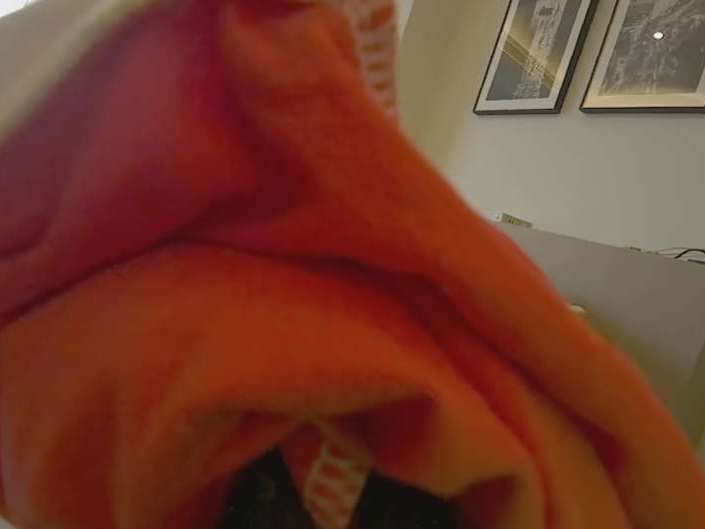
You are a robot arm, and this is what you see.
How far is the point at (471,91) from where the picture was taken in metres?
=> 2.13
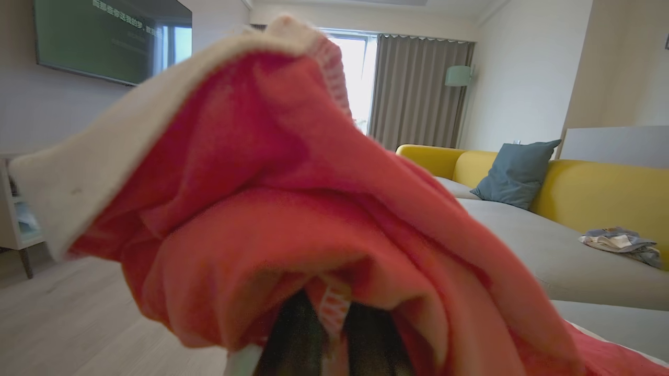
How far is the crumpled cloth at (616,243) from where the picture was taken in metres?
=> 0.78
